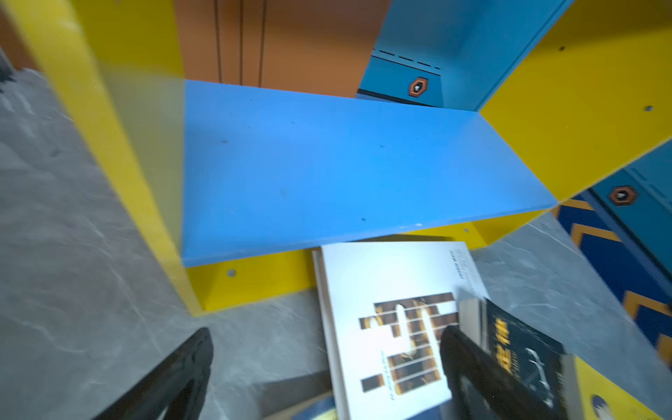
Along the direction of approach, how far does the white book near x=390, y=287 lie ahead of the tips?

roughly 0.157 m

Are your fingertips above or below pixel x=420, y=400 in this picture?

above

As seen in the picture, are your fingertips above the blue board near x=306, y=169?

no

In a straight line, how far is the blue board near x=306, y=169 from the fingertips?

roughly 0.169 m

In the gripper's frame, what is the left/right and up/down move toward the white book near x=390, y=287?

0.081 m right and 0.128 m down

